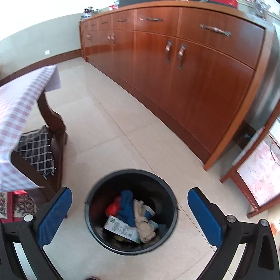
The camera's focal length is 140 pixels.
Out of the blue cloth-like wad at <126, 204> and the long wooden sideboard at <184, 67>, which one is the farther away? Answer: The long wooden sideboard is farther.
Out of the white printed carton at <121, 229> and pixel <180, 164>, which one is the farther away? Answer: Pixel <180, 164> is farther.
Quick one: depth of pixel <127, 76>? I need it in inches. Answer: I'd estimate 41.9 inches.
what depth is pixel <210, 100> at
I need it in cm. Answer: The camera is 54.2 centimeters from pixel <210, 100>.
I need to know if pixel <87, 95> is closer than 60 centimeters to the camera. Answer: no
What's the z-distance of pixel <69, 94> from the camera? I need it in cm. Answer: Close to 115.3 centimeters.
